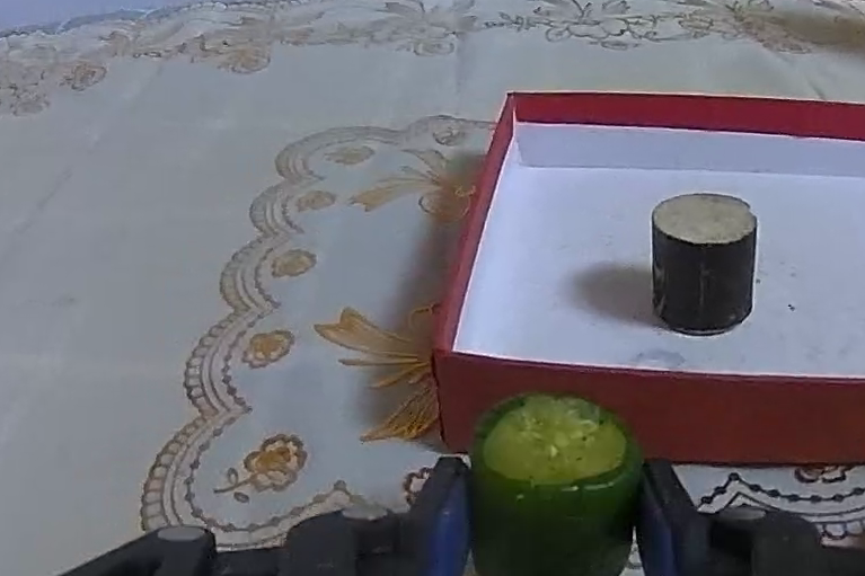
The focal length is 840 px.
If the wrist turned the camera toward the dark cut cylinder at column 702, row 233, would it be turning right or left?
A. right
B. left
A
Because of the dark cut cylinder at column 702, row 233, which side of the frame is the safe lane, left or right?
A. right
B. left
B
